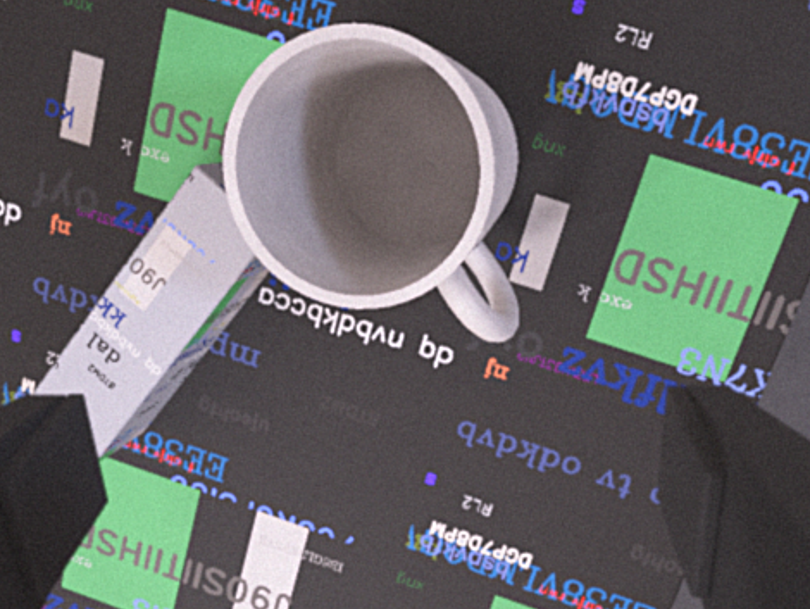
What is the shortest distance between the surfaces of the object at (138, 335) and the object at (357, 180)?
Around 1.5 centimeters

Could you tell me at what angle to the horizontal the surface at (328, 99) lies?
Around 89 deg

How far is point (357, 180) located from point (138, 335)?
Around 10.9 centimeters

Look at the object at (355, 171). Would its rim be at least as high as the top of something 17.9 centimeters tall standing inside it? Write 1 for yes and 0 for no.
0

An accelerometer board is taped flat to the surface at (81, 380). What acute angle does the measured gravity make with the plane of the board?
Around 90 deg

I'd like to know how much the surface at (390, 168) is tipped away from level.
Around 0 deg

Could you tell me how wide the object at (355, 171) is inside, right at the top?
Around 7.4 centimeters

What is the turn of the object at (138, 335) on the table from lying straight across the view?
Around 50 deg

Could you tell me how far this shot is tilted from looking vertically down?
Around 17 deg

